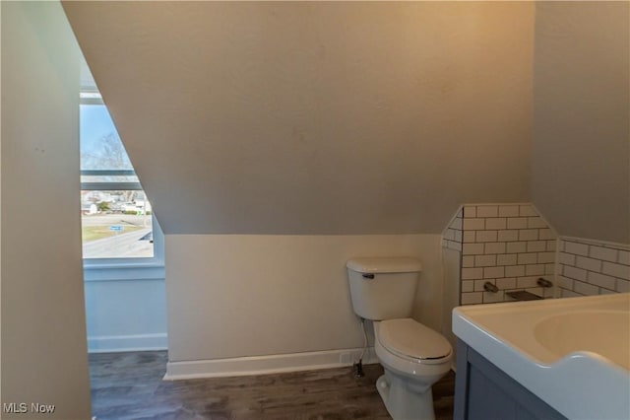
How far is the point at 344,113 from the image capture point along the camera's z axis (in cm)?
131

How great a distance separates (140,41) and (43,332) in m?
1.10

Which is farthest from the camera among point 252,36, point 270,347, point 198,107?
point 270,347

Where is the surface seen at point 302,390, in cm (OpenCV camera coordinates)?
(-7, 109, 182)

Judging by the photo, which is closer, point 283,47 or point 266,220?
point 283,47

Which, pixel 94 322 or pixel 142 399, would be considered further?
pixel 94 322

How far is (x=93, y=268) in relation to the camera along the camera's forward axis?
7.38ft

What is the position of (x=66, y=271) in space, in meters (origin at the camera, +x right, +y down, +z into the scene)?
(-1.01, 0.25, 1.22)

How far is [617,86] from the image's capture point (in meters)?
1.01

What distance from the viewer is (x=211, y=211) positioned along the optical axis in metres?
1.76

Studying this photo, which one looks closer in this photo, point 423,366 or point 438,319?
point 423,366

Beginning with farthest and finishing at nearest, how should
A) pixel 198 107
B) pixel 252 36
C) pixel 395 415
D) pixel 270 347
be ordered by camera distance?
pixel 270 347, pixel 395 415, pixel 198 107, pixel 252 36

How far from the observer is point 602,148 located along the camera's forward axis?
118 cm

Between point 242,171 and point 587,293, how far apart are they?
1971 millimetres

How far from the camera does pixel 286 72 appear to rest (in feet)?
3.80

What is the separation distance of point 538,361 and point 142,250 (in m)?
2.52

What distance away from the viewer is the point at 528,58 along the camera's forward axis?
122cm

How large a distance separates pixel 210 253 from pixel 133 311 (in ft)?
3.16

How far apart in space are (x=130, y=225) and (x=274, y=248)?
4.04 feet

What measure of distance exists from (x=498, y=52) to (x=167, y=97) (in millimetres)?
1331

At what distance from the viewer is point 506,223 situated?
1862 mm

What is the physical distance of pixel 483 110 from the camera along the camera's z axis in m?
1.35

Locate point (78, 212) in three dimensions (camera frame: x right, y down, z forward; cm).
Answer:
(-102, 1, 129)
